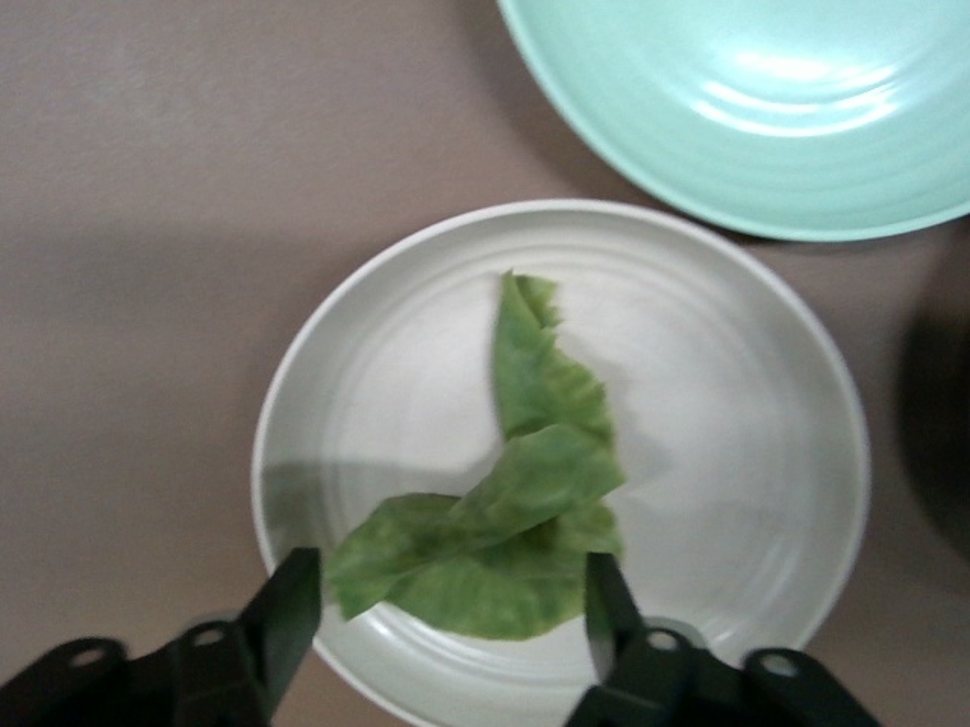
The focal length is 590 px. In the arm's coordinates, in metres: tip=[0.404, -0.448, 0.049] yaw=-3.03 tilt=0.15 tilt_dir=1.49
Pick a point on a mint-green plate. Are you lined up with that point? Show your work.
Mint-green plate: pixel (807, 120)
Where the gripper would land: (460, 540)
Offset right in the image ≈ 0.106 m
Offset up in the image ≈ 0.129 m
Image right, in the arm's axes = (cos(yaw), sin(yaw)) = (cos(-3.03), sin(-3.03)) = (-0.994, -0.111)
Image up, in the arm's axes = (-sin(yaw), cos(yaw)) = (0.111, -0.994)
Move = offset right * image right + offset up * image up = 0.106 * (-0.994, -0.111) + 0.129 * (0.111, -0.994) = (-0.091, -0.140) m
Goal = tip + move = (0.404, -0.448) + (-0.091, -0.140) = (0.313, -0.588) m
Distance to move = sqrt((-0.091)^2 + (-0.140)^2) = 0.167 m
Lined up (within 0.02 m)? 0.167 >= 0.02, so no
